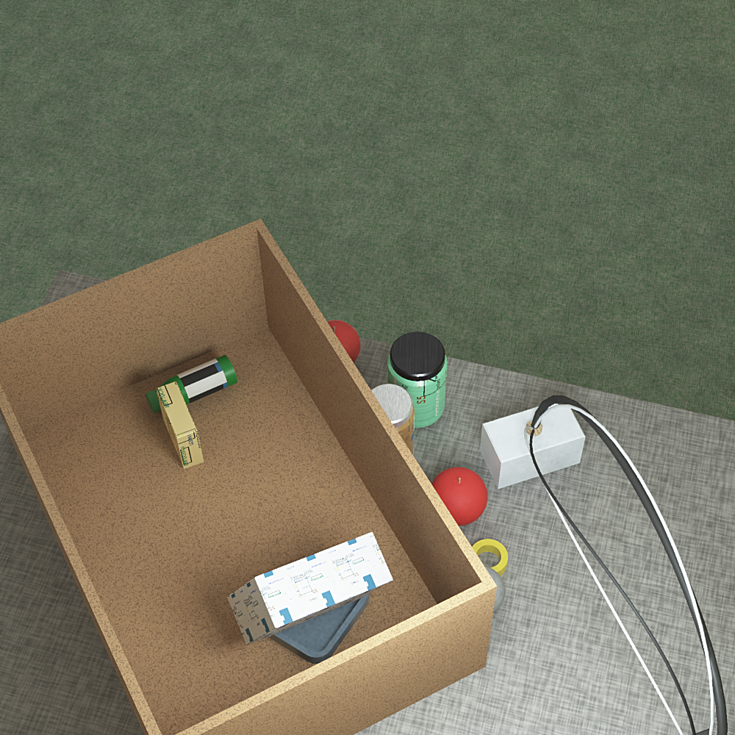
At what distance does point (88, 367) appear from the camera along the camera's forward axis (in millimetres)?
1881

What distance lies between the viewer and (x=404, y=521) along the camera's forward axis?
5.724 ft

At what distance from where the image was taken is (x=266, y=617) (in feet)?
5.248

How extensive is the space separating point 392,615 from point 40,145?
1.801 metres

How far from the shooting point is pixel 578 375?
9.156 ft

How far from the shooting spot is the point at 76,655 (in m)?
1.732

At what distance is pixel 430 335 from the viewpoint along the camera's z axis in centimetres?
184.8

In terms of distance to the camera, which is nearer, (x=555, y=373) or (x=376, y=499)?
(x=376, y=499)

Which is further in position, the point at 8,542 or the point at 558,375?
the point at 558,375

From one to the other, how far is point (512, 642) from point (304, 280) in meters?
1.346

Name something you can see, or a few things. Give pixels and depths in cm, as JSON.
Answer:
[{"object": "jar", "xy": [420, 374], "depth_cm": 181.3}]

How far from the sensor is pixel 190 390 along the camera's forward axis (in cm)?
190.9

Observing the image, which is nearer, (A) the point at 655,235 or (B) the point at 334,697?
(B) the point at 334,697

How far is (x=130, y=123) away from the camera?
3204mm

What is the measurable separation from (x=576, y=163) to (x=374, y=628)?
1639 mm

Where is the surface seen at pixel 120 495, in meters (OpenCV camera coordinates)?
(-0.325, 0.168, 1.858)

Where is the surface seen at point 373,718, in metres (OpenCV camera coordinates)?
(0.007, 0.413, 1.661)

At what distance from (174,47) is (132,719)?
2.046 meters
